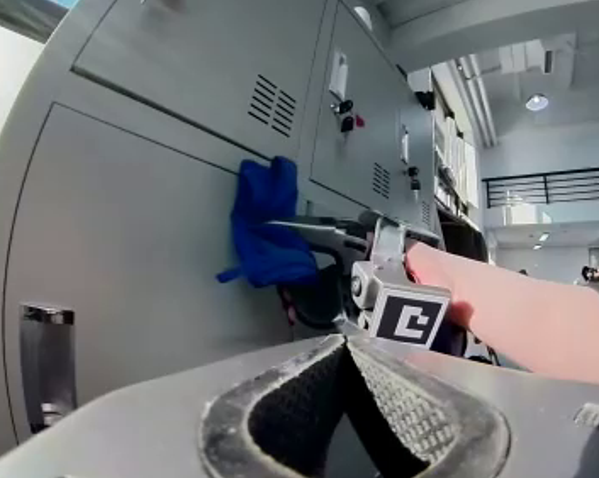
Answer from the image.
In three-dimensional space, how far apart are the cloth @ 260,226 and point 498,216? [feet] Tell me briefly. The vector from the cloth @ 260,226 to point 498,216 has a length of 20 ft.
